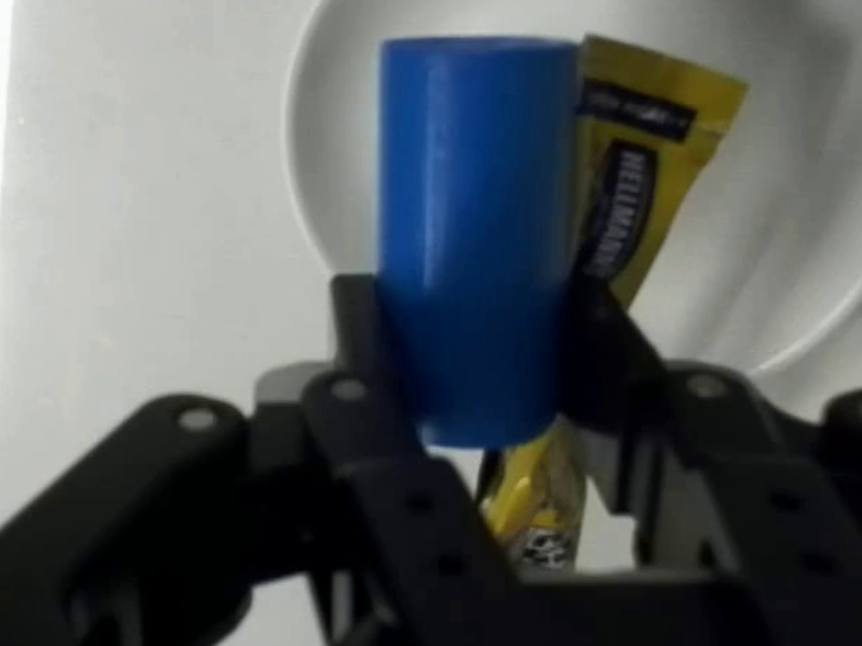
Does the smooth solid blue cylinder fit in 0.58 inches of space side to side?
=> nope
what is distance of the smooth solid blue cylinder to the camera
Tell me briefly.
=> Looks like 5.8 inches.
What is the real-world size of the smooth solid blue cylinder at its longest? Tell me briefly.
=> Best guess, 2.4 inches.
